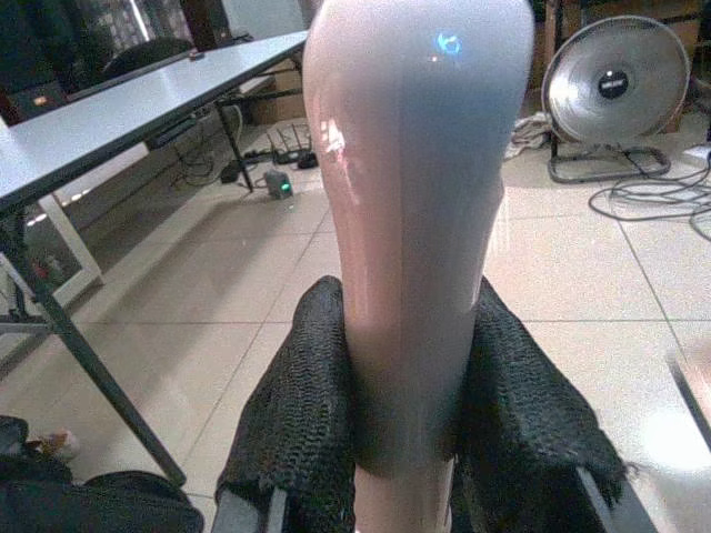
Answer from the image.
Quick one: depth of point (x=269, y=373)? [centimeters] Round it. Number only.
7
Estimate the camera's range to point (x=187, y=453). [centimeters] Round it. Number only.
101
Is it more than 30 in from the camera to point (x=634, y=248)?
yes
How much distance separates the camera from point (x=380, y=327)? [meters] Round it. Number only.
0.06
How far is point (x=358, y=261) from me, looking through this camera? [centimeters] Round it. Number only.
6
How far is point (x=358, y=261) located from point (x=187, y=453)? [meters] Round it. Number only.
1.10
